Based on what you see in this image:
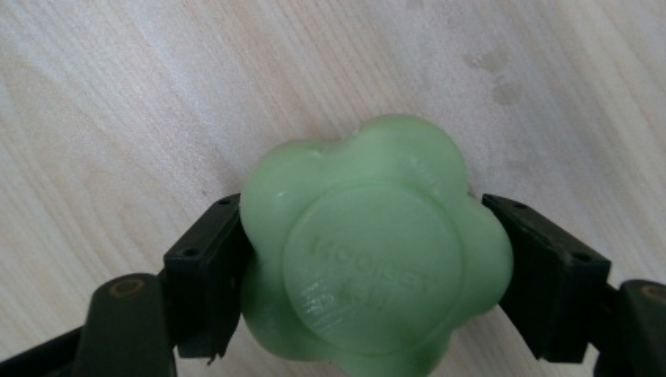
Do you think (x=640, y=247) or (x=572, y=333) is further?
(x=640, y=247)

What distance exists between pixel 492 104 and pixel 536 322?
2.34 inches

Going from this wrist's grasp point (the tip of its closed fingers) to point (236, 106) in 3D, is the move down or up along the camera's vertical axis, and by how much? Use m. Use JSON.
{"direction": "up", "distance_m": 0.032}

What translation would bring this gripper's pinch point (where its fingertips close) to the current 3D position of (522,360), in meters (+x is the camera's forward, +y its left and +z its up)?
(0.001, -0.055, -0.049)

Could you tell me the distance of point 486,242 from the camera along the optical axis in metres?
0.06

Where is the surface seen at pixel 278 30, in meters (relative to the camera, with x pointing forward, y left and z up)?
(0.095, 0.015, 0.044)

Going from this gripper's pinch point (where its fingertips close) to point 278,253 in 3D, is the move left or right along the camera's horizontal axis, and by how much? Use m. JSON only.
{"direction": "left", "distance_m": 0.019}

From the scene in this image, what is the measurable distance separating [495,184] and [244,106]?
0.257ft

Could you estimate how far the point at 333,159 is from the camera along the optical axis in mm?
61

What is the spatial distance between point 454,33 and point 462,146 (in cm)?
3.2

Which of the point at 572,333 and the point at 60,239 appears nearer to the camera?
the point at 572,333

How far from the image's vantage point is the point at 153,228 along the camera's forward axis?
105 mm

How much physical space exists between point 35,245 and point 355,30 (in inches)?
4.62

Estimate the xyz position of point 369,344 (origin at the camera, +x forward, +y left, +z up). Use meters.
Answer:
(0.062, -0.007, -0.028)

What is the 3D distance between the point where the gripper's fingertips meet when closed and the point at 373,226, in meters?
0.05

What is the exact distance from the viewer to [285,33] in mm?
95

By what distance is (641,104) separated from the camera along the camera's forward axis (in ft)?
0.32

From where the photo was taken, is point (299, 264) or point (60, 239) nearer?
point (299, 264)

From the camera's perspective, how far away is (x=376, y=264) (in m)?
0.06

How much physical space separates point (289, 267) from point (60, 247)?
0.292ft

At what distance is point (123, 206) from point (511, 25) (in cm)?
12.5

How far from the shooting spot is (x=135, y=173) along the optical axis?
0.333 ft

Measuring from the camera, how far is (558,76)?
0.10 metres

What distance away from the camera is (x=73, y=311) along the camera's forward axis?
11.0 centimetres

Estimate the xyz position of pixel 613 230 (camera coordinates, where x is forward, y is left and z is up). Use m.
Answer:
(0.105, -0.088, -0.013)
